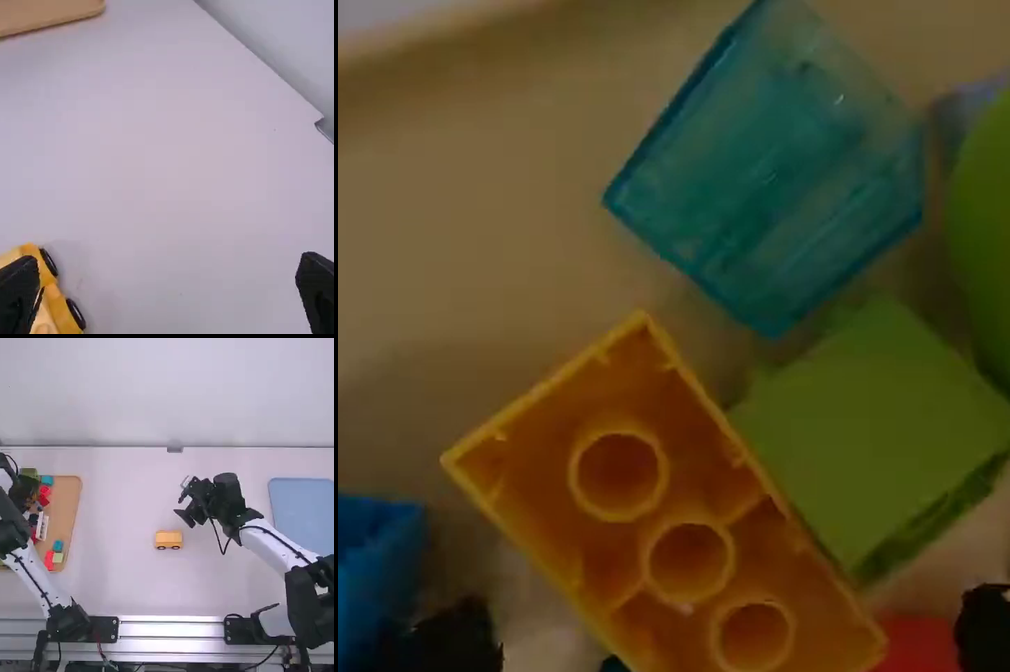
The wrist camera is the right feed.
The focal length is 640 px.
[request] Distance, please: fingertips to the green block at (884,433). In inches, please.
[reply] 1.5 in.
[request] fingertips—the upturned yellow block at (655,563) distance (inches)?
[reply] 0.6 in.
